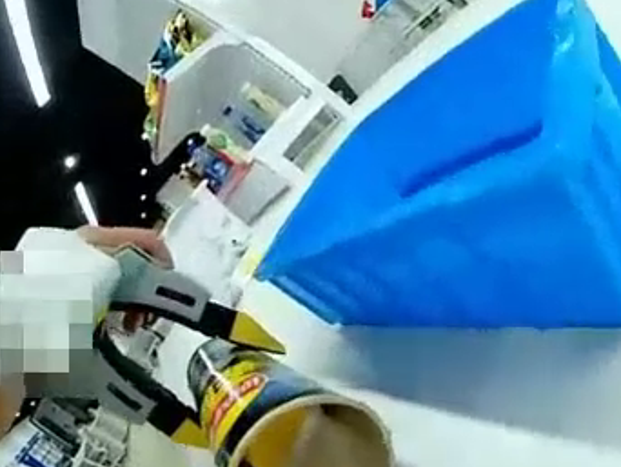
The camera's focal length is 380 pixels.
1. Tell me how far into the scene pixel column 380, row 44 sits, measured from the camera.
233.6 cm
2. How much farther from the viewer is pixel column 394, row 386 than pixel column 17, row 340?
4.7 cm
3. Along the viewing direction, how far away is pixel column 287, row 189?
116.7 cm
